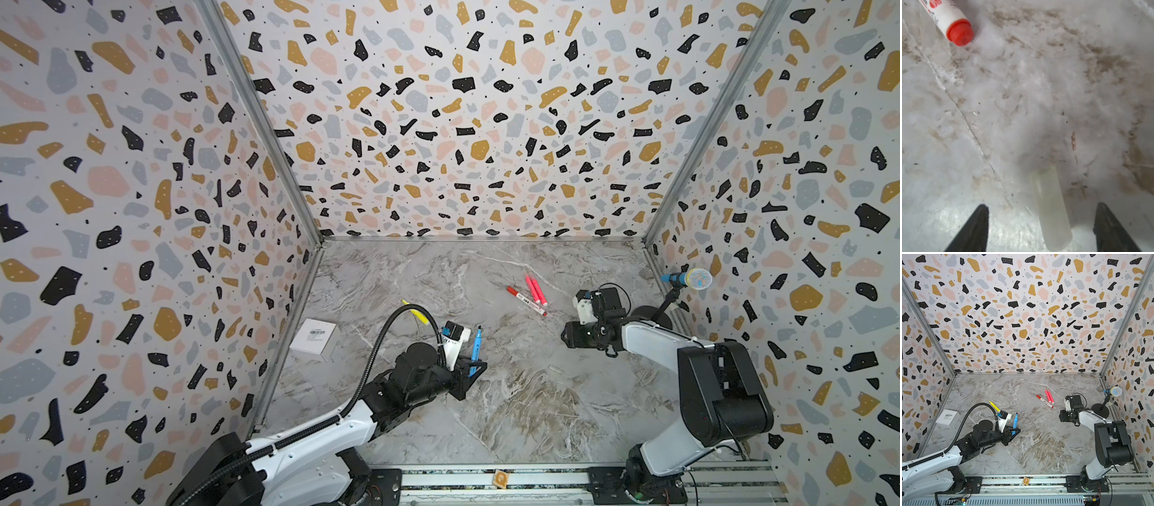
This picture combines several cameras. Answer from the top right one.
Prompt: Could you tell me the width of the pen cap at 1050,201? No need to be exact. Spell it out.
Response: seventeen millimetres

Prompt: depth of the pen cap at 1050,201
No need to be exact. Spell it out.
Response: one hundred seventeen millimetres

